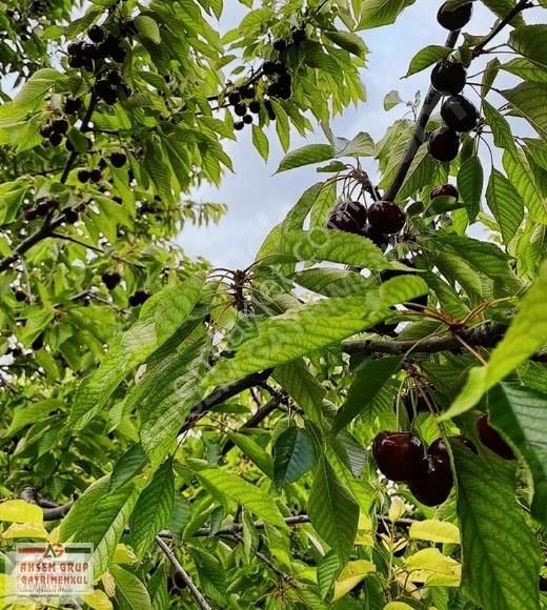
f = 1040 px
Figure out whether the green leaf @ (315, 328) or the cluster of cherries @ (429, 462) is nearer the camera.
[A] the green leaf
[B] the cluster of cherries
=> A
Ranking the spot at (542, 496) and the ripe cherry @ (399, 455) by distance from the camera, which comes out farther?
[A] the spot at (542, 496)
[B] the ripe cherry @ (399, 455)
=> B
Give the depth of the spot at (406, 472) relative to the camera.
[A] 0.533 metres
[B] 1.765 metres
[C] 0.969 metres
[D] 3.213 metres
=> A
What's the distance from my viewpoint to the spot at (318, 513)?
[A] 0.579 metres
[B] 0.302 metres
=> A
What is the direct line distance between the spot at (542, 496) and the green leaf @ (315, 328)?
[A] 0.108 metres
[B] 0.051 metres
=> A
Checking: how far is the spot at (469, 48) from my camera right now?
[A] 1.096 metres
[B] 0.605 metres
=> B
